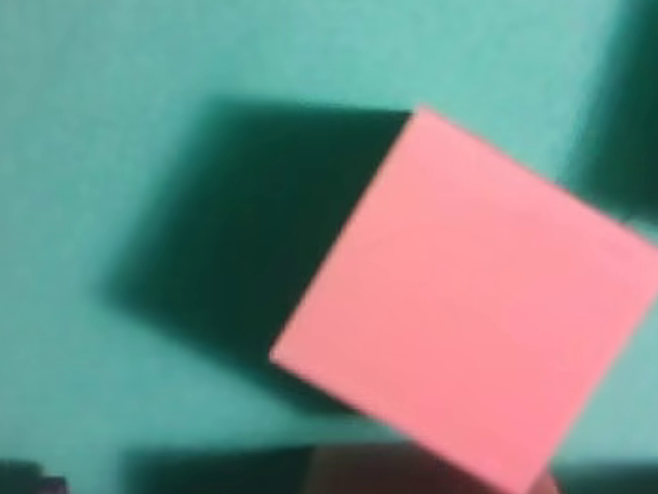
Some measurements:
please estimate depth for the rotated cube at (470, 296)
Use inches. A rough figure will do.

From where the picture was taken, the rotated cube at (470, 296) is about 4in away.

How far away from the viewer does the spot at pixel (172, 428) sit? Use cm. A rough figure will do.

The depth of the spot at pixel (172, 428) is 13cm.

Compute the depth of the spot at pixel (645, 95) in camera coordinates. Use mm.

In this image, the depth of the spot at pixel (645, 95) is roughly 118mm.

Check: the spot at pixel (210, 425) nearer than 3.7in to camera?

No.

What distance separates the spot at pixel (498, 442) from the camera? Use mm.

Measured from the camera, the spot at pixel (498, 442) is 95mm away.

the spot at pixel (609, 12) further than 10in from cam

No.

